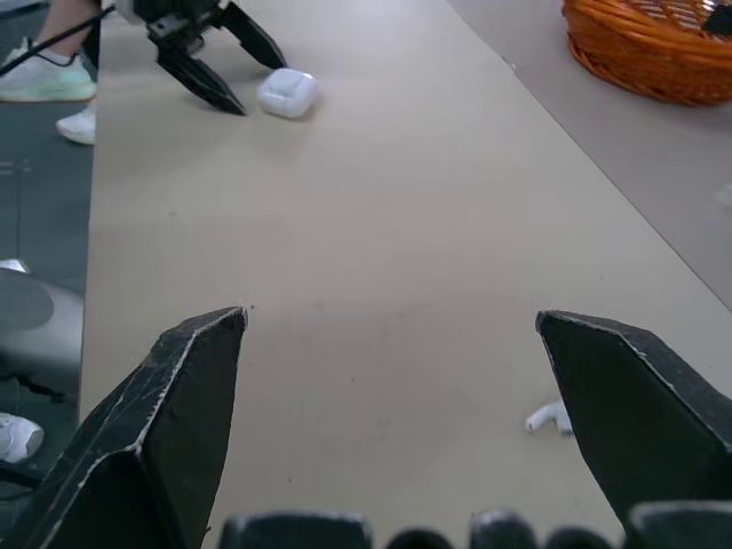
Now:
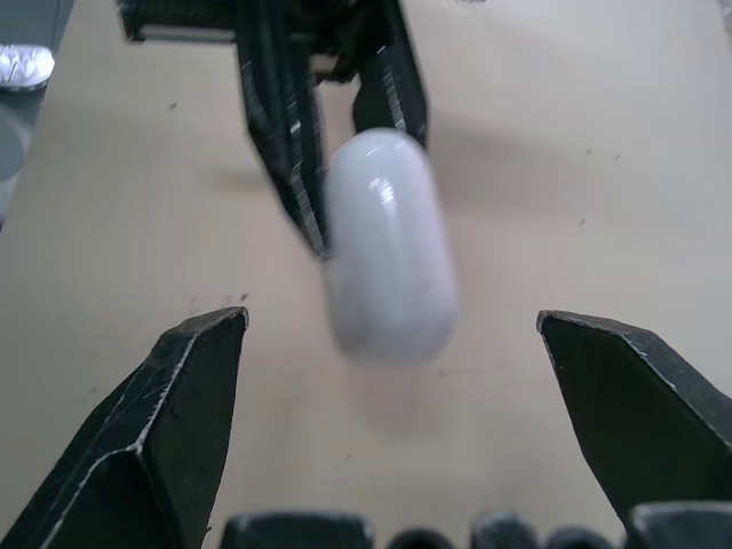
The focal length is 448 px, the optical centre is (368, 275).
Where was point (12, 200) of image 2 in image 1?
[83, 292]
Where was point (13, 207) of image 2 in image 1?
[85, 296]
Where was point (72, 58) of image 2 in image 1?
[97, 206]
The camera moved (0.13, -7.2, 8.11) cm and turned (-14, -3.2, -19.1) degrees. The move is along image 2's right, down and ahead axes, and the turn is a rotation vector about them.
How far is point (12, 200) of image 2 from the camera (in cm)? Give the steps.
Match in image 1: (83, 292)
Lens distortion: small
With the camera's turn undone = (83, 292) rotated by (14, 3.2, 19.1) degrees = (133, 92)
Shift in x = 133 - 12 = 121 px
Pixels from centre = 133 - 368 = -235 px
Depth = (focal length × move right - pixels from centre × move ahead) / shift = (448 × 0.13 - (-235) × 8.11) / 121 = (58.24 - (-1905.85)) / 121 = 1964.09 / 121 = 16.2 cm
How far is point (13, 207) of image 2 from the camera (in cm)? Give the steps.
Match in image 1: (85, 296)
Lens distortion: small
With the camera's turn undone = (85, 296) rotated by (14, 3.2, 19.1) degrees = (134, 97)
Shift in x = 134 - 13 = 121 px
Pixels from centre = 134 - 368 = -234 px
Depth = (focal length × move right - pixels from centre × move ahead) / shift = (448 × 0.13 - (-234) × 8.11) / 121 = (58.24 - (-1897.74)) / 121 = 1955.98 / 121 = 16.2 cm
